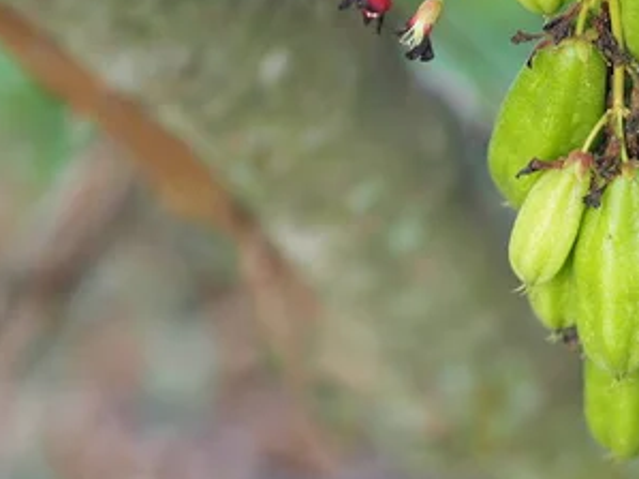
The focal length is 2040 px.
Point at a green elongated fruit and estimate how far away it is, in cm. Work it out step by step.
Position in the image: (620, 274)
Edge pixels: (614, 375), (629, 163)
Apparent size = √((629 - 614)² + (375 - 163)²) = 213 px
Actual size ≈ 4.6 cm
Distance = focal length · actual size / apparent size = 2040 · 4.6 / 213 = 44.1 cm
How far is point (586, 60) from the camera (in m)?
0.434
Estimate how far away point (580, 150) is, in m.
0.440
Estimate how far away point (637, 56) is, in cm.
43.6
